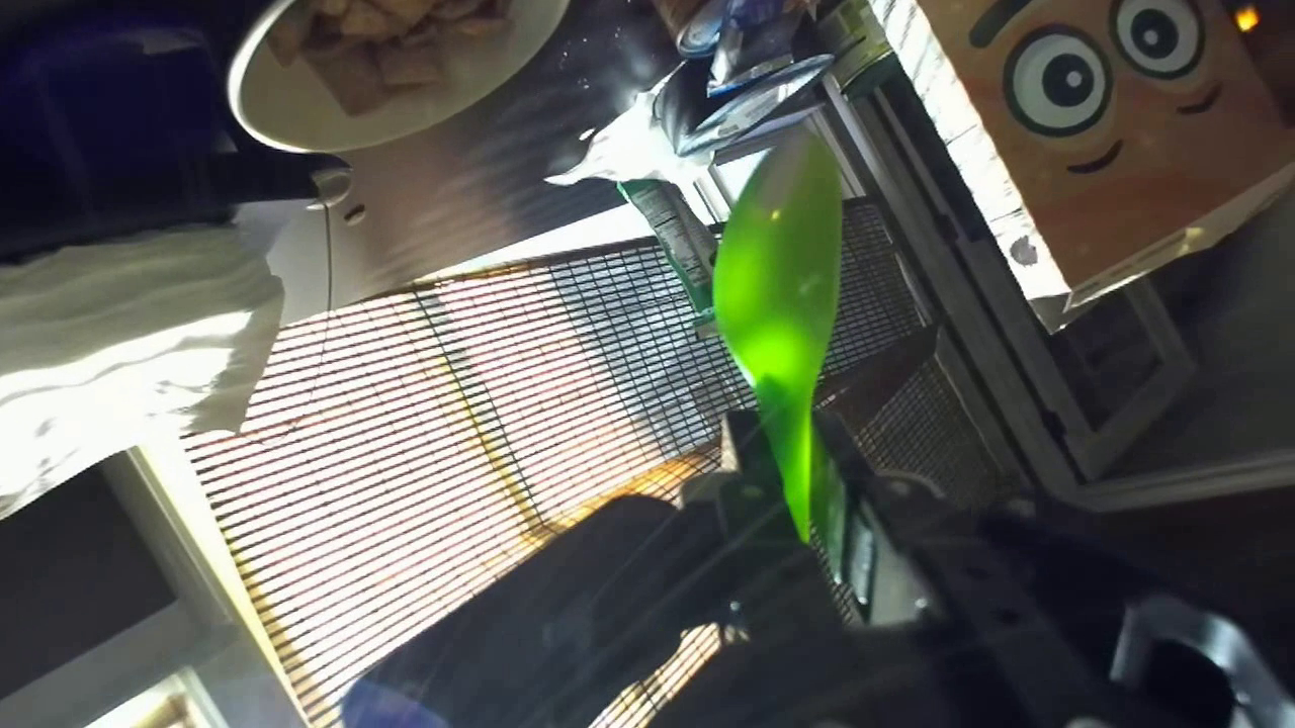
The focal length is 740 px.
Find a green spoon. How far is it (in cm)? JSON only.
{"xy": [780, 249], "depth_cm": 15.4}
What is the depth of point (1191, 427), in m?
2.11
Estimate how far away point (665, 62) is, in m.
0.55
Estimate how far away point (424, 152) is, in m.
0.47
